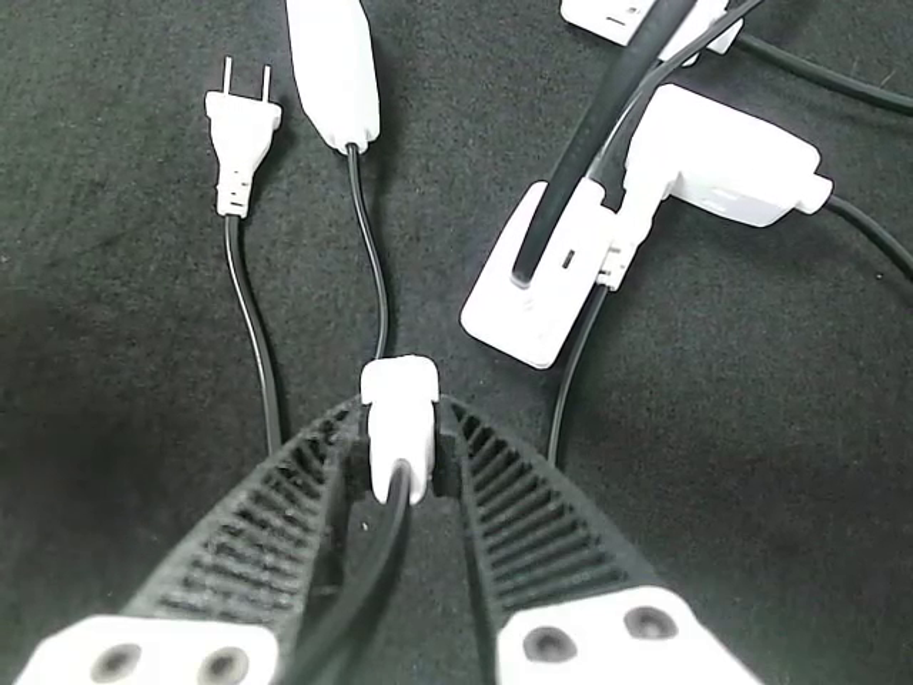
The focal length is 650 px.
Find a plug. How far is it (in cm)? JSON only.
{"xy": [398, 393], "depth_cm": 13.2}
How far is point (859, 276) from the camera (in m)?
0.194
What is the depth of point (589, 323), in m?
0.196
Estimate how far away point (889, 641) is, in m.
0.169
